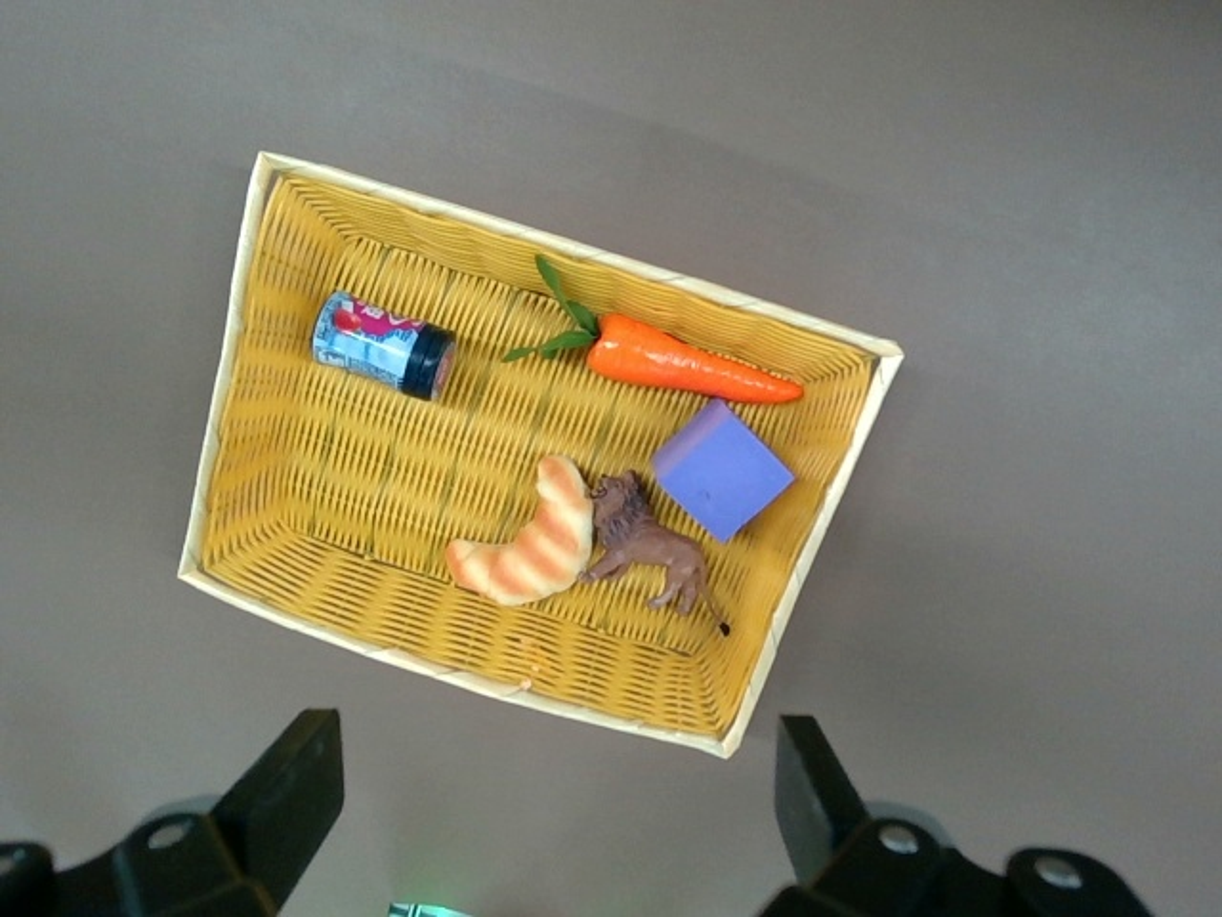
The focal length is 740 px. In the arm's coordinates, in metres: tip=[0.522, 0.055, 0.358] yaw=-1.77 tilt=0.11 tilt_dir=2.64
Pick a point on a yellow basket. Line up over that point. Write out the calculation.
Yellow basket: pixel (337, 486)
Where the gripper would land: (610, 437)
Gap right in the image ≈ -0.195 m
Gap up in the image ≈ -0.035 m
Image right, in the arm's axes = (cos(yaw), sin(yaw)) = (cos(-1.77), sin(-1.77)) = (-0.198, -0.980)
Image up, in the arm's axes = (-sin(yaw), cos(yaw)) = (0.980, -0.198)
Move = gap right × image right + gap up × image up = -0.195 × (-0.198, -0.980) + (-0.035) × (0.980, -0.198) = (0.004, 0.198) m
New position = tip + move = (0.522, 0.055) + (0.004, 0.198) = (0.526, 0.253) m
Distance to move = √(0.004² + 0.198²) = 0.198 m
Already lined up (within 0.02 m)? 0.198 ≥ 0.02, so no
